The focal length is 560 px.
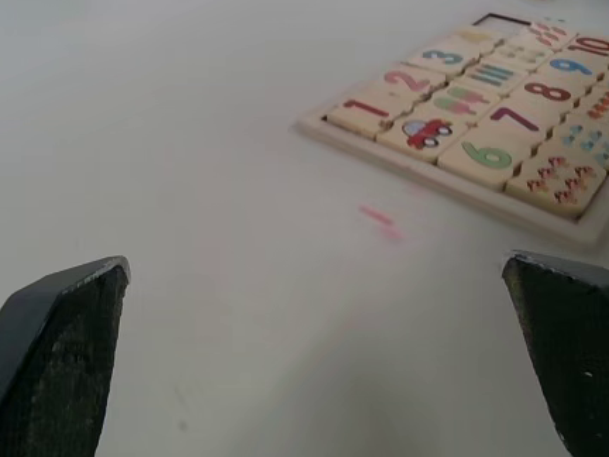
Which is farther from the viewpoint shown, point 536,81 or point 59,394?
point 536,81

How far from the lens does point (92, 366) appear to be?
0.262 ft

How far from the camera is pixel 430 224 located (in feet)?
0.670

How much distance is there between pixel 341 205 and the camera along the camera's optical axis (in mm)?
210

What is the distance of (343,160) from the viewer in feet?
0.760

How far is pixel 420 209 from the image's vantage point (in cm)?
21.0

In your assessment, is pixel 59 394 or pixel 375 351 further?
pixel 375 351

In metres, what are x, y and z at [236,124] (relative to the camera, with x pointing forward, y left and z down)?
(0.247, 0.031, -0.046)

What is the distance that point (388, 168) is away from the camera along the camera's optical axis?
229 millimetres

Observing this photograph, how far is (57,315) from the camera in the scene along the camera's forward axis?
0.068 m

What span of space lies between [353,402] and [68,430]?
89mm

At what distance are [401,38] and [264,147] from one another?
14.3 centimetres

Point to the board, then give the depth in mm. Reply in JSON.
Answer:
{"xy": [498, 114], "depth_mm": 258}

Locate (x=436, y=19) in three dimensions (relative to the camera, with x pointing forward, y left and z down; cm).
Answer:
(35.9, -8.4, -13.4)

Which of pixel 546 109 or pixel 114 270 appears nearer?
pixel 114 270

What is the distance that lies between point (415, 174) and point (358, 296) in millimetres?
71

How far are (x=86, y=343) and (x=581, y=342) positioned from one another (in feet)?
0.232

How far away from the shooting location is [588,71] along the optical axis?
0.296 meters
